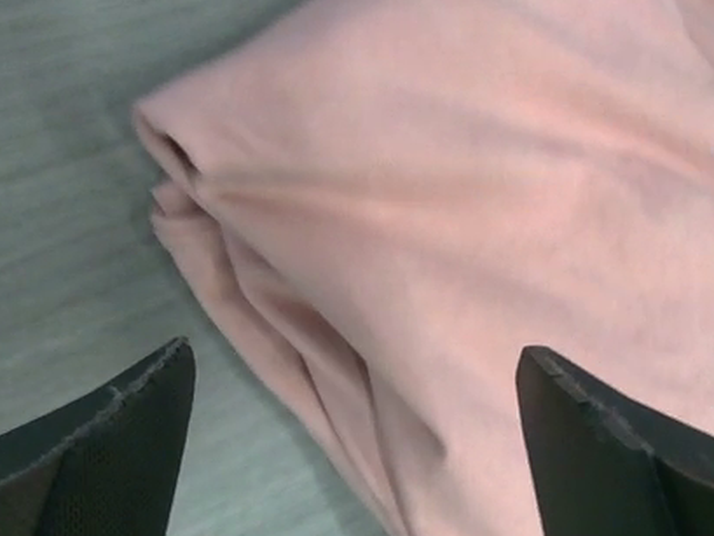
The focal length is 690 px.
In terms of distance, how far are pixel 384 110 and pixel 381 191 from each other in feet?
0.08

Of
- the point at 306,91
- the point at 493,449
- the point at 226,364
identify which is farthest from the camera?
the point at 226,364

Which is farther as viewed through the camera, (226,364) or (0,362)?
(226,364)

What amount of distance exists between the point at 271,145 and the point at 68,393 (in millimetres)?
100

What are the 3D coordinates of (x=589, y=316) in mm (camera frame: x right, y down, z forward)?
(80, 17, 233)

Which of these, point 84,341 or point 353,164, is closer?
point 353,164

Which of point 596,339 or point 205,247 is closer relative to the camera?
point 205,247

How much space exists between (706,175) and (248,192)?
17.5 centimetres

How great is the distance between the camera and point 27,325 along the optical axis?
207 mm

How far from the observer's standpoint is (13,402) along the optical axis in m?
0.20

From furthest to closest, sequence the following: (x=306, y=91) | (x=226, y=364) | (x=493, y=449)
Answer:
(x=226, y=364) → (x=493, y=449) → (x=306, y=91)

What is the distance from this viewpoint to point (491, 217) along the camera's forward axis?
221 millimetres

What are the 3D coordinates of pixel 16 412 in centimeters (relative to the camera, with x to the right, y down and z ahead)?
(-10.1, 4.3, 20.6)

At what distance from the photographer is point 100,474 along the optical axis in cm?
9.7

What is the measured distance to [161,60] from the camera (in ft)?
0.72

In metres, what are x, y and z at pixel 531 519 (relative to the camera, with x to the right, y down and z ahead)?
(0.055, 0.079, 0.213)

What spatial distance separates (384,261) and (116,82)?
101 millimetres

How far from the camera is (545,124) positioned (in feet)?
0.75

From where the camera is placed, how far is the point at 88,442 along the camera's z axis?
0.09m

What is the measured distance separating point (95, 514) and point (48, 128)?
0.485 feet

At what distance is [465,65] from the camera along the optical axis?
0.21 metres

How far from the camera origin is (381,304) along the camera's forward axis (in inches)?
7.52

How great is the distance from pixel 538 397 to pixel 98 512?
82 mm
